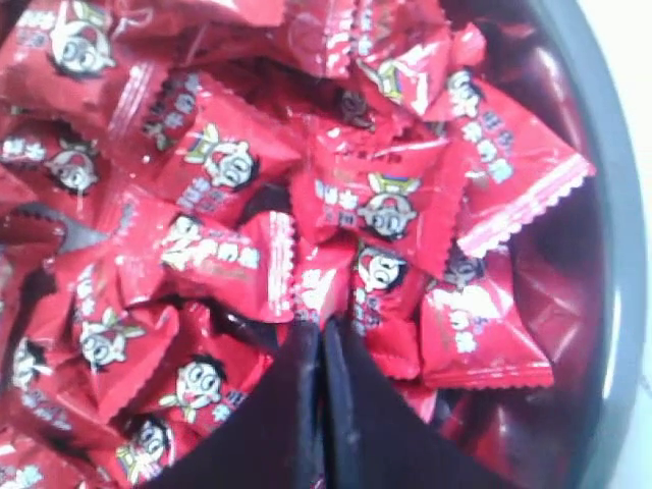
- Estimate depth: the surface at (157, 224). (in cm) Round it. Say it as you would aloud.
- Twelve centimetres
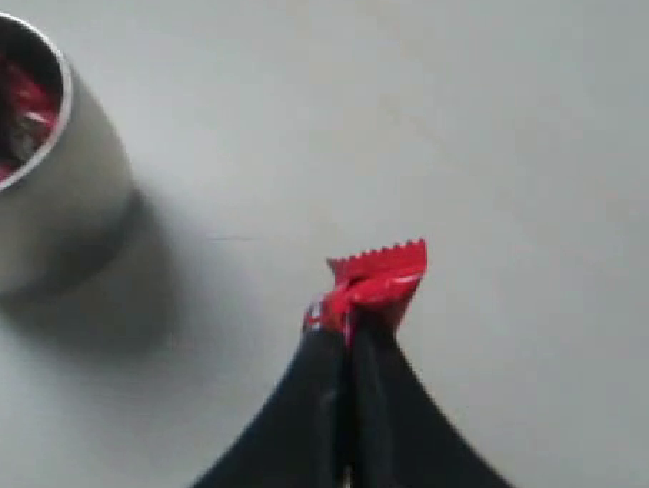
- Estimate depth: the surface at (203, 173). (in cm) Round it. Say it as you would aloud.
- Twenty-eight centimetres
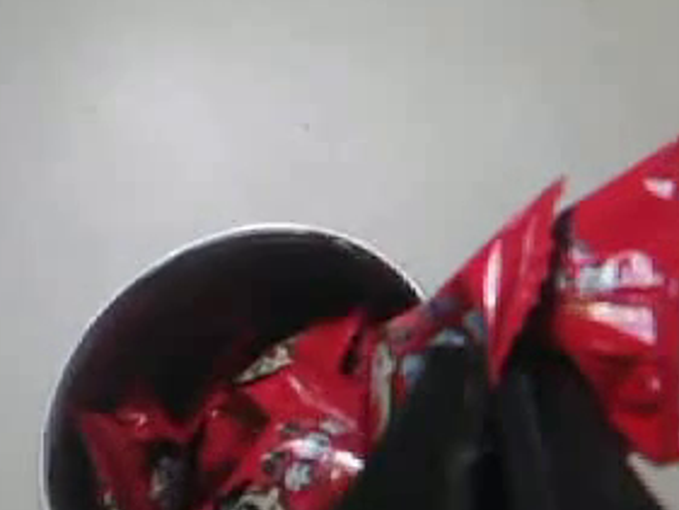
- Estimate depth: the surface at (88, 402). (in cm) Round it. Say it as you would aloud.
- Twenty-one centimetres
